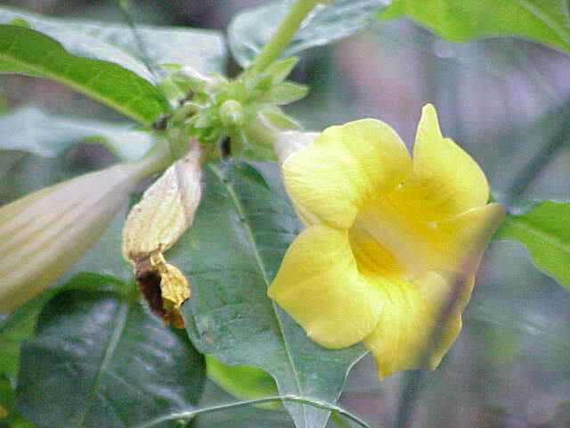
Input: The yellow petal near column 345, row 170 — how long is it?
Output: 1 inch
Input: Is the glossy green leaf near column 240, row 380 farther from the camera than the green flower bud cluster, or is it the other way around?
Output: The glossy green leaf
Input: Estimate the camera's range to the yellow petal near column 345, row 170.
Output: 10 inches
